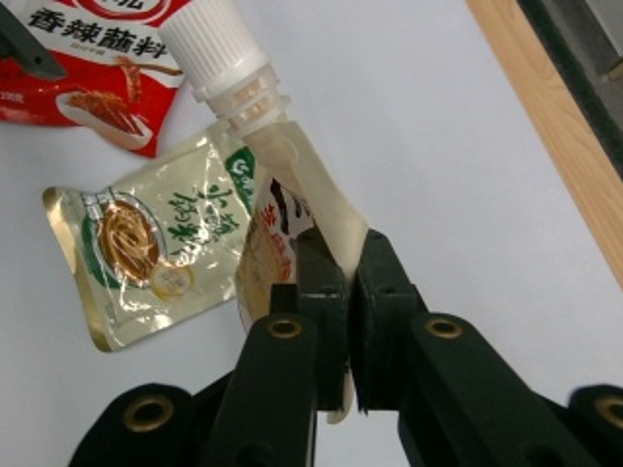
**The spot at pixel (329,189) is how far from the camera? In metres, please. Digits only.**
0.093

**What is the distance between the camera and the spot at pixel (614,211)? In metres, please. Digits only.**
0.419

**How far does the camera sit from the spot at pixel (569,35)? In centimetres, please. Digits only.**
136.2

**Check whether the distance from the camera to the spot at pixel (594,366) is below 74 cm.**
yes

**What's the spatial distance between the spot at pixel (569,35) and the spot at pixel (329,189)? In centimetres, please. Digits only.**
163.5

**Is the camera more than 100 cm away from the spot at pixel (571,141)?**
no

